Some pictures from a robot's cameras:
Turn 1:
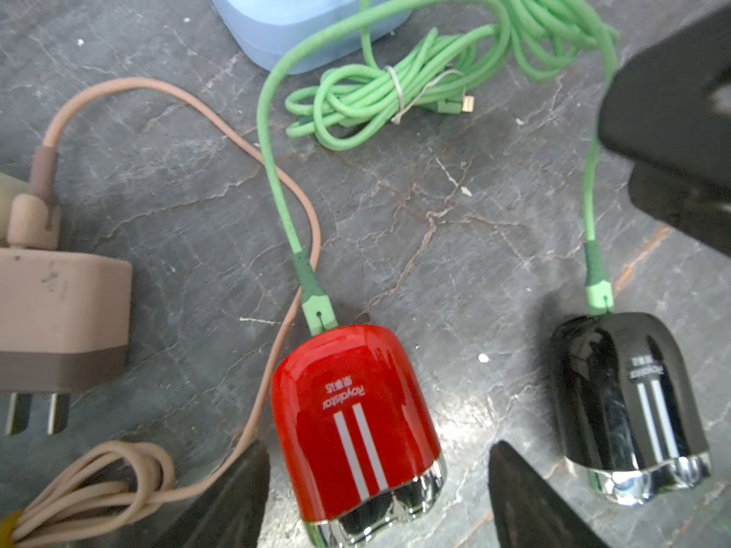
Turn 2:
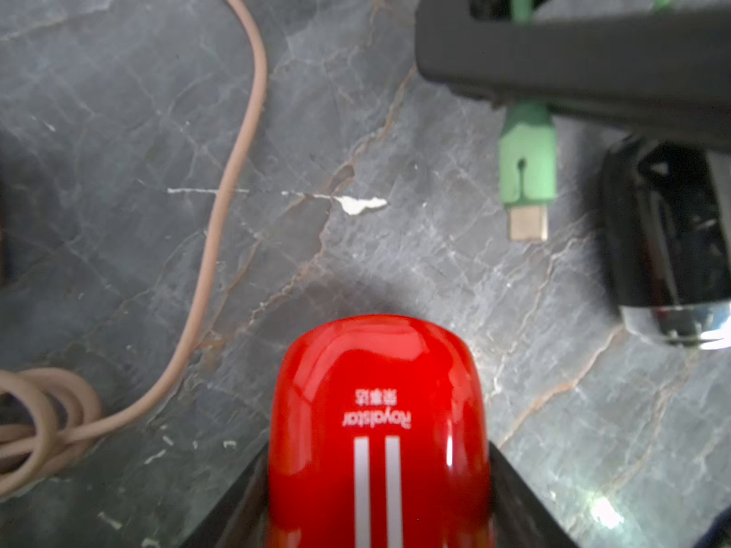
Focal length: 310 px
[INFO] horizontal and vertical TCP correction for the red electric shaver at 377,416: 0 cm left, then 3 cm up
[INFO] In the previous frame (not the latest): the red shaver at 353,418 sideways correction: 1 cm left
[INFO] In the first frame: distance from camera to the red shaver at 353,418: 11 cm
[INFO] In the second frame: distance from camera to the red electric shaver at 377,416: 7 cm
